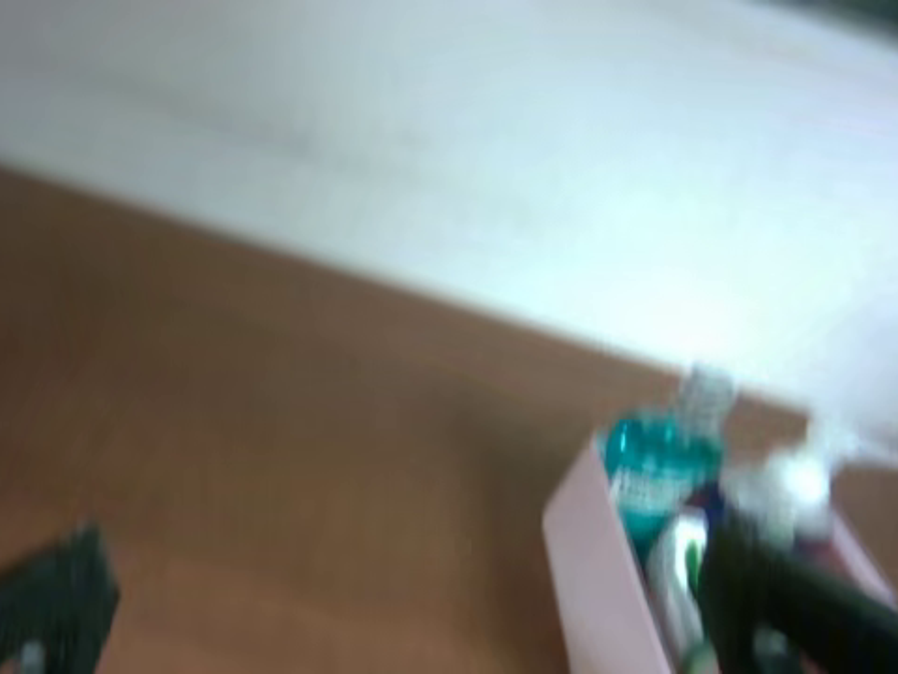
<question>How far is the mouthwash bottle displaced sideways from the gripper fingers? Roughly is fine.</question>
<answer>16 centimetres right.</answer>
<question>how much further forward from fingertips to the mouthwash bottle
Roughly is fine.</question>
<answer>Approx. 25 centimetres.</answer>
